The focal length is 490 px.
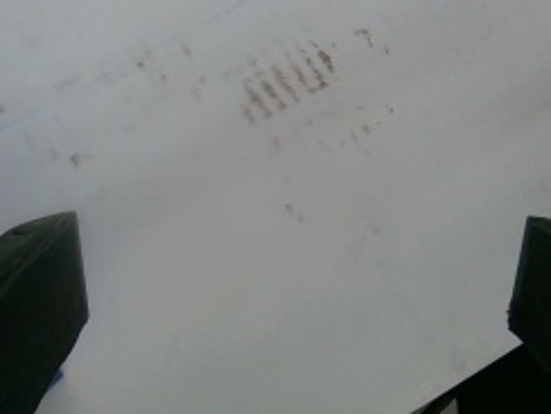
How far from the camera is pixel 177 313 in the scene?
0.319 metres

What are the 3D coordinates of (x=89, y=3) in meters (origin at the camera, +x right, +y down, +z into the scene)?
(-0.124, -0.135, 0.316)

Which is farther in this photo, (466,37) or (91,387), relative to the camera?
(466,37)

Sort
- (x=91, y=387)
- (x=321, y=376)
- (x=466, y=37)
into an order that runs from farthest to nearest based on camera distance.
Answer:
(x=466, y=37), (x=321, y=376), (x=91, y=387)

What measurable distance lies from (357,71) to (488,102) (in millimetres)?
97

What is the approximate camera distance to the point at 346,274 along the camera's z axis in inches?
13.26

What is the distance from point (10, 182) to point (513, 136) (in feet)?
1.133

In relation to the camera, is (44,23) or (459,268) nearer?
(44,23)

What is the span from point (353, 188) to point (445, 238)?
7.4cm

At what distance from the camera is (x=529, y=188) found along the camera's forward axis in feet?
1.174

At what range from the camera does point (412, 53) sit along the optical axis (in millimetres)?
348

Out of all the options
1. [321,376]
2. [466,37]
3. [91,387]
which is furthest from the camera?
[466,37]

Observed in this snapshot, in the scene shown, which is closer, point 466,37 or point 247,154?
point 247,154

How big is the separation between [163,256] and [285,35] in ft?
0.561

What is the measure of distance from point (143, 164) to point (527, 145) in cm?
26.9

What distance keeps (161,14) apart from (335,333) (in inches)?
9.60

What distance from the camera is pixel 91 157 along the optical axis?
31.3 centimetres

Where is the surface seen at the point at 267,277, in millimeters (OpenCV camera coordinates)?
(-6, 47, 329)

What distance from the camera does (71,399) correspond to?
1.009 ft

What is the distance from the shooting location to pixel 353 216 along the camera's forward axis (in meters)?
0.339

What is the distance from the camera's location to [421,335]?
1.126ft

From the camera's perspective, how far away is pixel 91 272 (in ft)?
1.022

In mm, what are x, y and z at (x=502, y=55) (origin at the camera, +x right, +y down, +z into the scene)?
(161, -108, 358)
